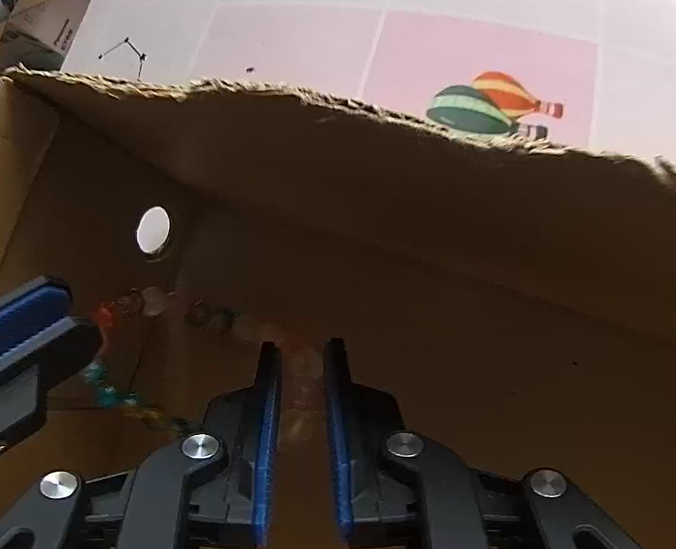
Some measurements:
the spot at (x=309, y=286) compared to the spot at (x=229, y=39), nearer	the spot at (x=309, y=286)
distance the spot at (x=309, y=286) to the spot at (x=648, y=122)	17.2 cm
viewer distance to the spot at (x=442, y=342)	17.9 cm
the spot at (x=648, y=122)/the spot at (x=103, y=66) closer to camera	the spot at (x=648, y=122)
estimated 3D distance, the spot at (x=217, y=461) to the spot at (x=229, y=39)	25.2 cm
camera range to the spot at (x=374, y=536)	6.7 cm
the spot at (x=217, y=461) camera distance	7.2 cm
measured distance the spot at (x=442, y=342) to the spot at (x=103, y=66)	30.8 cm
